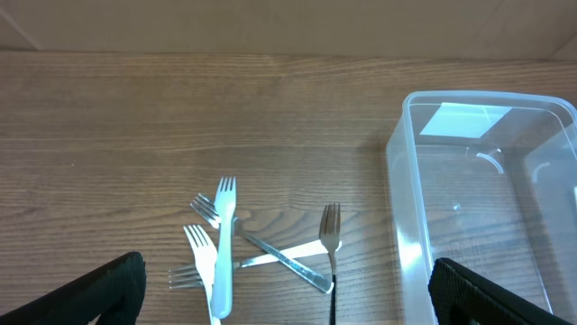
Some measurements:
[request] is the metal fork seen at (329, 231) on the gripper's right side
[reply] Yes.
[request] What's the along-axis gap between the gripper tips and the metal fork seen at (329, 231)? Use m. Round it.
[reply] ~0.21 m.
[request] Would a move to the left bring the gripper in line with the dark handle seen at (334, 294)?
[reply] No.
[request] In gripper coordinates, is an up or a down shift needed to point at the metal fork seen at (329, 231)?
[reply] Down.
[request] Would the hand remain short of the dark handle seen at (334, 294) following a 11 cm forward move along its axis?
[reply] Yes.
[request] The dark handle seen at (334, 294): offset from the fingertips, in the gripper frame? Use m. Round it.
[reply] Right 0.05 m, down 0.20 m, forward 0.16 m.
